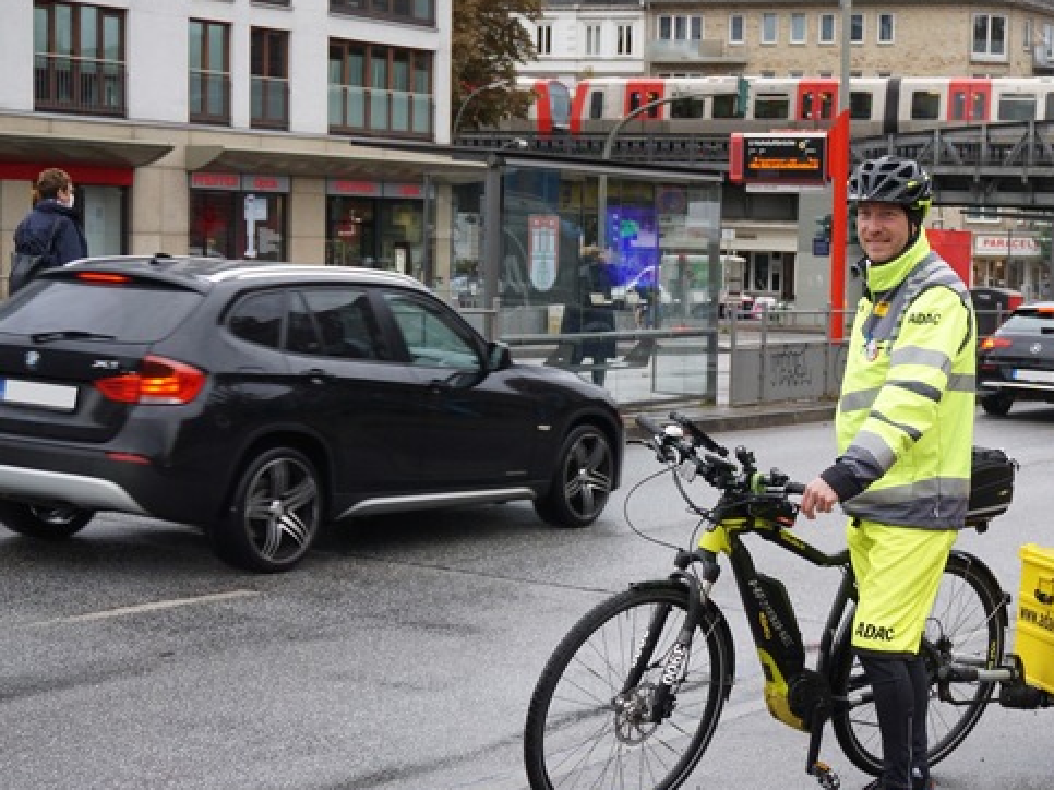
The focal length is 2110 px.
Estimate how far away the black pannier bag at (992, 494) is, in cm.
654.3
